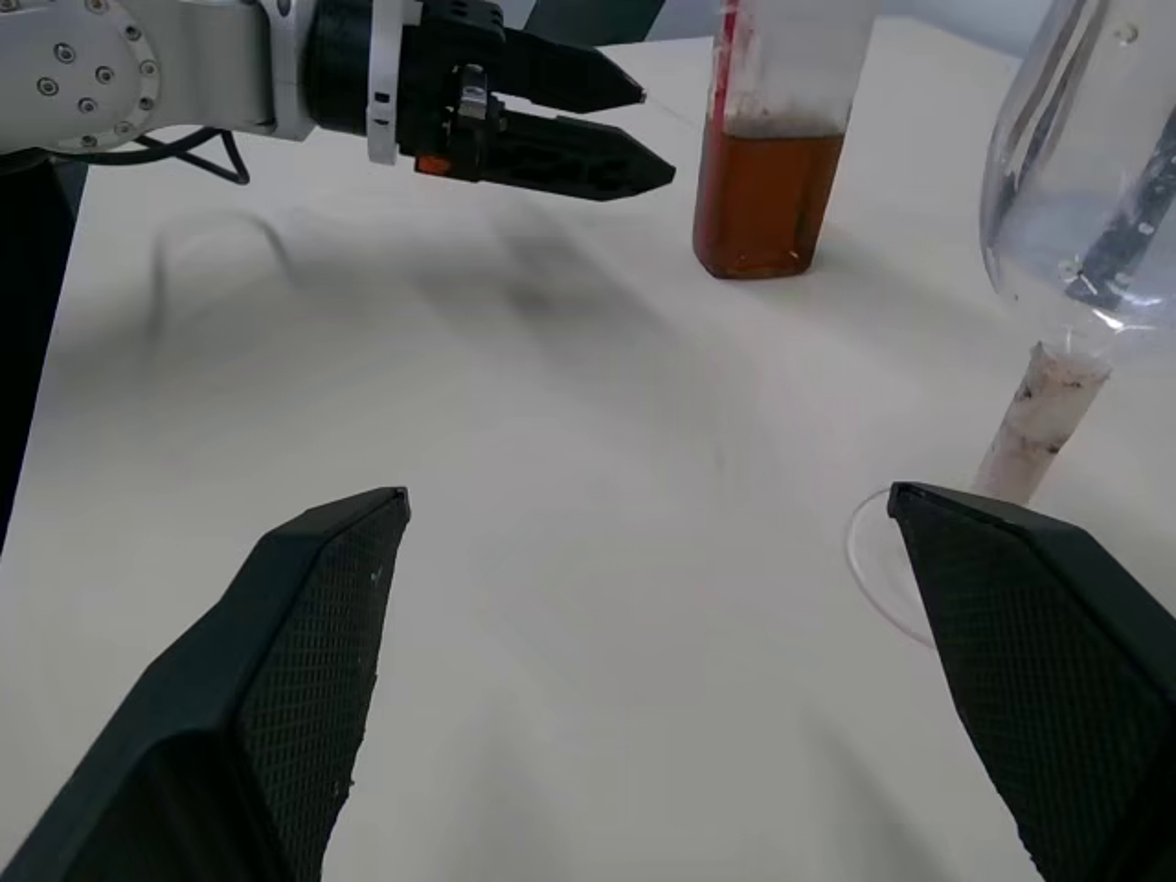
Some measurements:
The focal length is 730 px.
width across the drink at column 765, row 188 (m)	0.06
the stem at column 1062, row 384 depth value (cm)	17
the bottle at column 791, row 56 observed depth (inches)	11
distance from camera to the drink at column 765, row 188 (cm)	32
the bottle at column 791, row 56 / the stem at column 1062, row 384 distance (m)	0.19
